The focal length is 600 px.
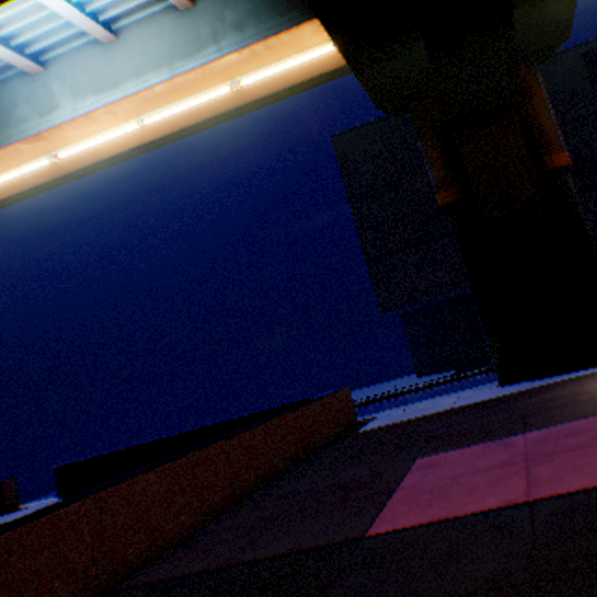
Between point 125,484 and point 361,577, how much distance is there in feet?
11.5

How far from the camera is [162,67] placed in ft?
38.2

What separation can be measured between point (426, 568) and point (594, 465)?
2.18 m

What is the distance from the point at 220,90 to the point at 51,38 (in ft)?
11.1

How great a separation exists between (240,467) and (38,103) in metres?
8.58

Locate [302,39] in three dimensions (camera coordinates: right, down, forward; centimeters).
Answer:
(11, -501, 1115)

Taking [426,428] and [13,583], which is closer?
[13,583]

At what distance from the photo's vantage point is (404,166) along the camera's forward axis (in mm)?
25640

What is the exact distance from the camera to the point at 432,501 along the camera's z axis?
5999 millimetres

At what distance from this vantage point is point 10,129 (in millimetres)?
12875

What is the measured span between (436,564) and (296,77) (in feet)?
34.9

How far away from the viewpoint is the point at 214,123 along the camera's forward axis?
56.9 feet

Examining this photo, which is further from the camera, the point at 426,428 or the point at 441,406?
the point at 441,406

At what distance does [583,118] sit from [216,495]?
2179cm

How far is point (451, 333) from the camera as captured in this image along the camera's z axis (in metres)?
29.1

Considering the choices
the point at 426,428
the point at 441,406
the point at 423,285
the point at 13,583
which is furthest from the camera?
the point at 423,285

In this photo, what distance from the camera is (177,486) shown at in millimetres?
8026

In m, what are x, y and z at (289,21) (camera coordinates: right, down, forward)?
(-0.14, -5.17, 10.73)

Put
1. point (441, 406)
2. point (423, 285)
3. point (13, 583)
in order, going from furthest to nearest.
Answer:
point (423, 285) > point (441, 406) > point (13, 583)

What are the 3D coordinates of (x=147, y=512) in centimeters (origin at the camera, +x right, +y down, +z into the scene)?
(-169, 244, 738)

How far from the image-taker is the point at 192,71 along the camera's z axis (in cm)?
1146

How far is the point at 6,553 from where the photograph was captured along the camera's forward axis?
560 cm
